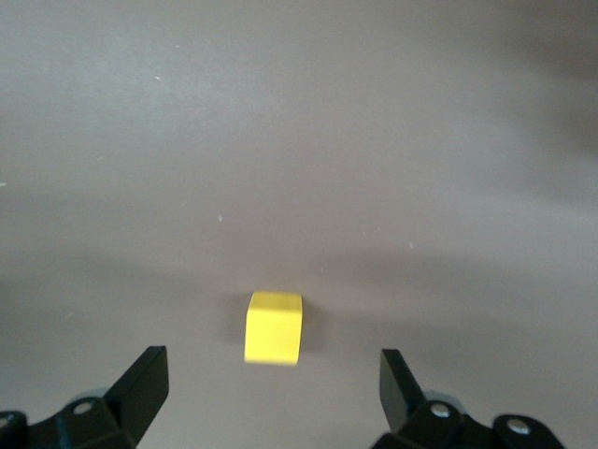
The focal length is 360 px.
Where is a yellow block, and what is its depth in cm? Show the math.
Position in the image: (275, 312)
Edge pixels: (271, 363), (275, 292)
Span in pixels = √((275 - 271)² + (363 - 292)²) = 71 px
True span ≈ 6.8 cm
Depth = focal length × true span / span in pixels = 360 × 6.8 / 71 = 34.5 cm
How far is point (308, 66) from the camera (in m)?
0.334
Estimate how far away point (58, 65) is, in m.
0.339
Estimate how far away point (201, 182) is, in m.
0.354
